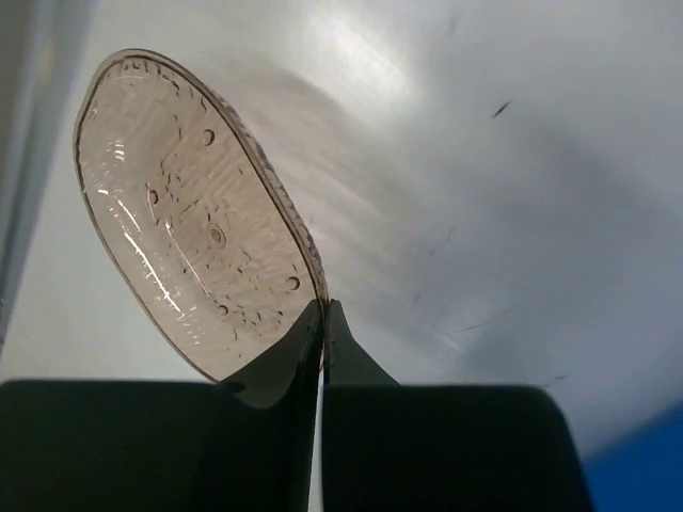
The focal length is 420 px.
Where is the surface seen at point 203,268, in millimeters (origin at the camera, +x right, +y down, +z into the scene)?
(-57, 3, 172)

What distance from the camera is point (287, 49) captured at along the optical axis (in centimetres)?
20.7

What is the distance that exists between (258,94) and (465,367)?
0.196m

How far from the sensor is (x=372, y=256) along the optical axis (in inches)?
9.42

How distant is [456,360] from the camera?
253 mm

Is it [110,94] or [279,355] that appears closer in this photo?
[279,355]

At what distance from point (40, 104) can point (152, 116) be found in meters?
0.148

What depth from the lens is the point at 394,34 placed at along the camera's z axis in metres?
0.195

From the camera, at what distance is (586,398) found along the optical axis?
245mm

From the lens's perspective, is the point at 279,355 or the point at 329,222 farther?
the point at 329,222

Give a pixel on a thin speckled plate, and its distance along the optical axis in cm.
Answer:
(181, 203), 16.4 cm

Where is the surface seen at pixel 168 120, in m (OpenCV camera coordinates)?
(-0.063, -0.051, 0.152)

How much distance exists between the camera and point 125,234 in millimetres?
179

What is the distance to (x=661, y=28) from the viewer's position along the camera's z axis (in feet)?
0.573

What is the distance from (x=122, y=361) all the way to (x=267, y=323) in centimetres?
20.1

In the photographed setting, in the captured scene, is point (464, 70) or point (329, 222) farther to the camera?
point (329, 222)

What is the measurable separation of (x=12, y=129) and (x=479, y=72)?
0.275 meters

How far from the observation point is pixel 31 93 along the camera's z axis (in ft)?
0.801
